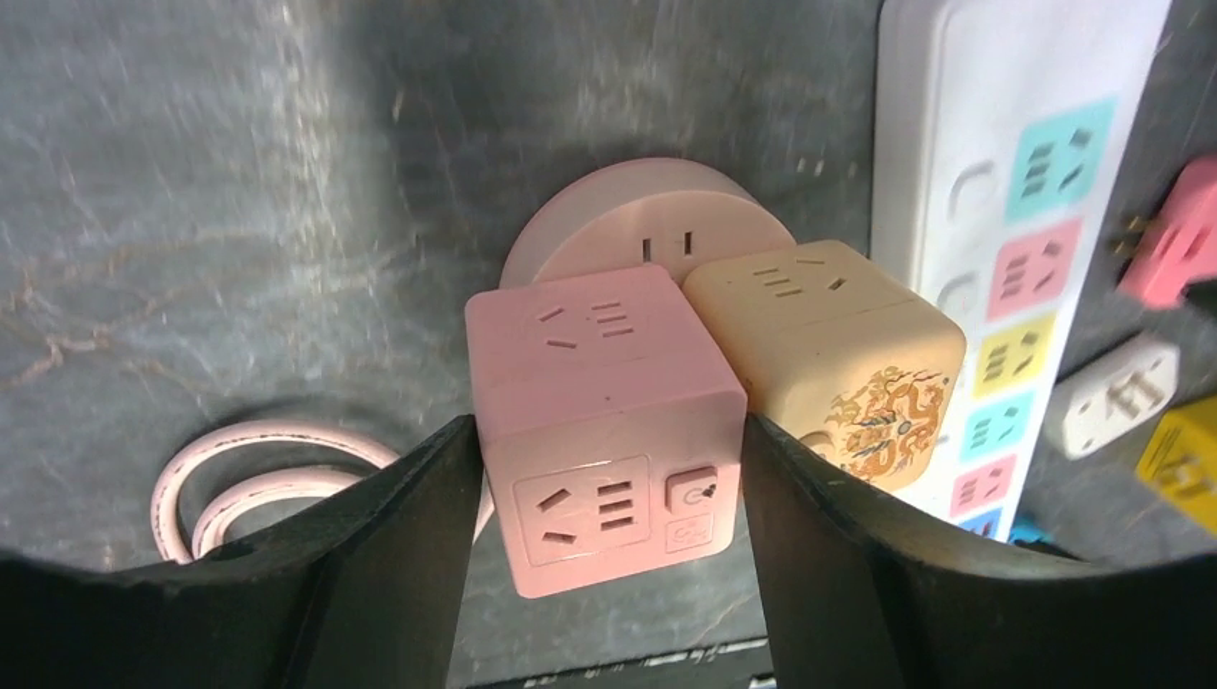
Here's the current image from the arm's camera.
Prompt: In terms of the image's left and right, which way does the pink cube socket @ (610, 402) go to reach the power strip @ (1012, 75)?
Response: right

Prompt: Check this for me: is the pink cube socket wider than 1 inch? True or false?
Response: true

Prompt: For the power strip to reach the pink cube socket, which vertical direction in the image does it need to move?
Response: down

